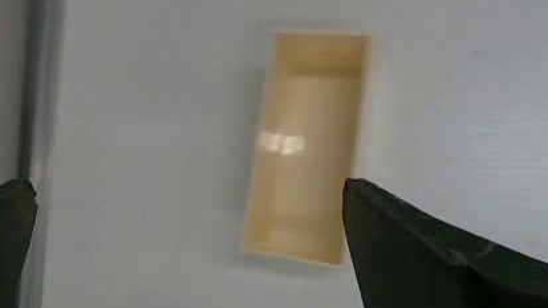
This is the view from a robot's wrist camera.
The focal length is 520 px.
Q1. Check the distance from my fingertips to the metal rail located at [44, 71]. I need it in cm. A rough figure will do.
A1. Roughly 45 cm.

